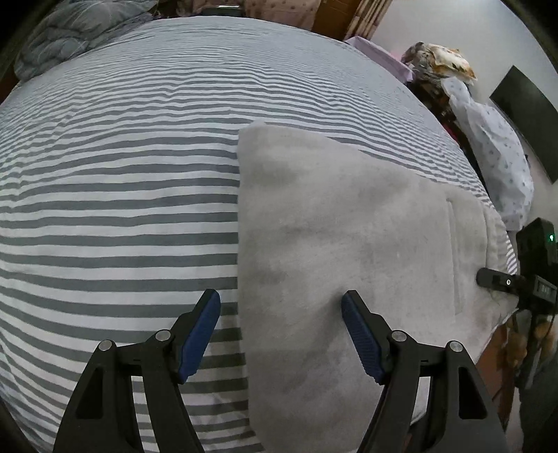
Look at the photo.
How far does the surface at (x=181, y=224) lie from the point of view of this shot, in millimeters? 149
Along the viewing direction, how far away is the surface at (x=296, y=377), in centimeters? 10.3
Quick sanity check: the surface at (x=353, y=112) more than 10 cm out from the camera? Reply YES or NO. YES
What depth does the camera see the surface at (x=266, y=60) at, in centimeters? 33.7
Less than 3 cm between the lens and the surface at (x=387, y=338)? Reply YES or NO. NO
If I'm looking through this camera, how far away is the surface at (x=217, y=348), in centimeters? 11.5
